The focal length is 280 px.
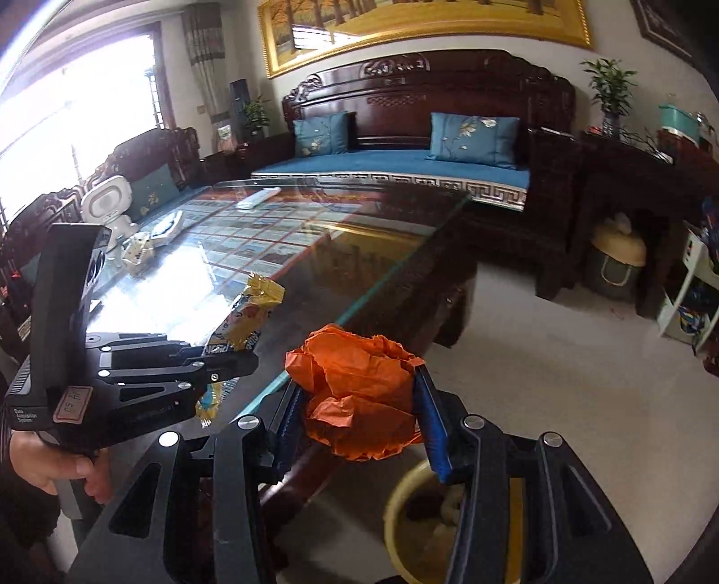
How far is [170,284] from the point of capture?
0.451 m

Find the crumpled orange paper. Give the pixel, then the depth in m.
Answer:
(355, 395), 0.095 m

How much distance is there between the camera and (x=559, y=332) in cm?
84.4

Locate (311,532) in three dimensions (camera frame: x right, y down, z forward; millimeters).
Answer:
(-113, 562, 489)

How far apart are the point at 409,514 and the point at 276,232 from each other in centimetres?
69.6

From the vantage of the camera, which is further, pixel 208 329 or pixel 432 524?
pixel 432 524

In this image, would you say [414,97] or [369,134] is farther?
[369,134]

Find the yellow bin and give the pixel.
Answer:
(401, 519)

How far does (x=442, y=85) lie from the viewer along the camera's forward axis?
1.159 m

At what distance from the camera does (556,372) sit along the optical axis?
0.722 m

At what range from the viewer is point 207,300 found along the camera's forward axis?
38.4 cm

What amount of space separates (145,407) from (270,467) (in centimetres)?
7.6

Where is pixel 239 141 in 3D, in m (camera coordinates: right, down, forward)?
(-1.009, -1.360, 1.907)

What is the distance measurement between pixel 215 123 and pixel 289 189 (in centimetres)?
211.7

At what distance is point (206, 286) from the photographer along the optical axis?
0.417 m

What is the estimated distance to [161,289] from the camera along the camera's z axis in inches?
17.37

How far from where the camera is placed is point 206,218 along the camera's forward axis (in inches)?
29.55

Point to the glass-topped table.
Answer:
[360, 252]

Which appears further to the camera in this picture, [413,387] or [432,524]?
[432,524]

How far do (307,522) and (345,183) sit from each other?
936 millimetres
